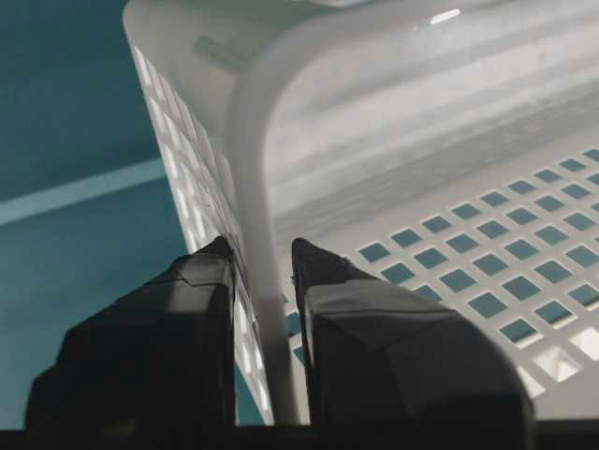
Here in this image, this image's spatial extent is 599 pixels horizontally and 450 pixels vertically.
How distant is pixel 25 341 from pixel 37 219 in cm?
8.7

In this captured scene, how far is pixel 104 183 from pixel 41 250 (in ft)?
0.190

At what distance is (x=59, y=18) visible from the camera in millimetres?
327

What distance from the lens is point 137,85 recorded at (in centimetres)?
35.6

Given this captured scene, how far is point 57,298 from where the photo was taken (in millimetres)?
392

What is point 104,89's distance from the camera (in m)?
0.351

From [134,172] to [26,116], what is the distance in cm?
7.0

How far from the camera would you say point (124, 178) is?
37.9 centimetres

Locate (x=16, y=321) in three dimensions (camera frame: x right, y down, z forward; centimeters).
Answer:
(-17.6, 6.5, 38.7)

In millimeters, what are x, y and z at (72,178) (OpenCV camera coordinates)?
(-132, -26, 365)

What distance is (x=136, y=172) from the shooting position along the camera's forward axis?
1.246 feet

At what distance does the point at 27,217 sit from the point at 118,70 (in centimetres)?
10.5

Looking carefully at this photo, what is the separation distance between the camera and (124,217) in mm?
389

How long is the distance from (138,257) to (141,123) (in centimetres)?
9.2

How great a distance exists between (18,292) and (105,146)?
0.359 feet

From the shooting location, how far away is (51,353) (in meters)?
0.404

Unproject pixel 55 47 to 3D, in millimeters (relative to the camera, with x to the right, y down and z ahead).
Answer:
(-130, -96, 333)

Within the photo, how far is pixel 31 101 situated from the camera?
0.339 m
